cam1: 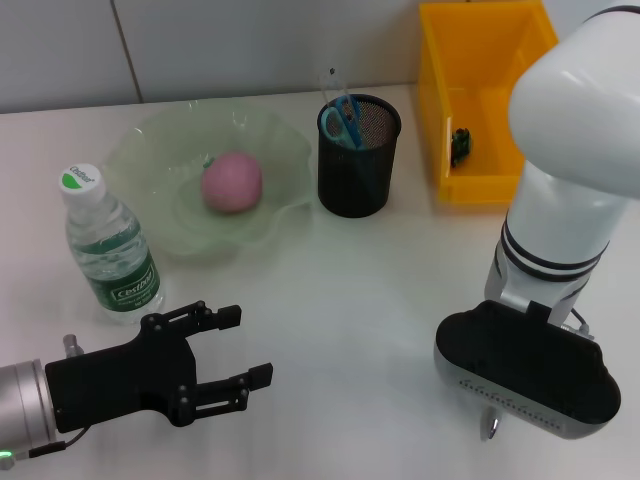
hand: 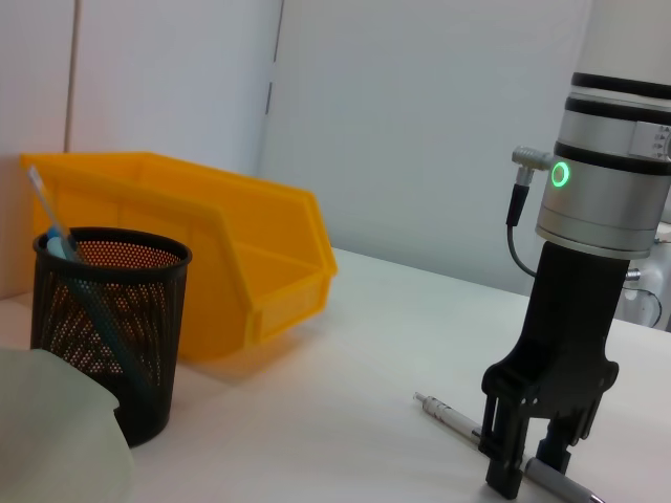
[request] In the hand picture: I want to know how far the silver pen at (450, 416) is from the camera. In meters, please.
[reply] 0.433 metres
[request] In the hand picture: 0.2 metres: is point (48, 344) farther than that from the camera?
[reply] Yes
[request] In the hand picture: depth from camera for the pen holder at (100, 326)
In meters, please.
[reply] 0.327 metres
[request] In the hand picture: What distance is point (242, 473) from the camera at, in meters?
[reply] 0.346 metres
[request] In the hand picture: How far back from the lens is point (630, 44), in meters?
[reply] 0.284 metres
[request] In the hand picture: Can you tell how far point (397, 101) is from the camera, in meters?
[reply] 0.847 metres
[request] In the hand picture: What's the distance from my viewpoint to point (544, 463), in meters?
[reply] 0.384 metres
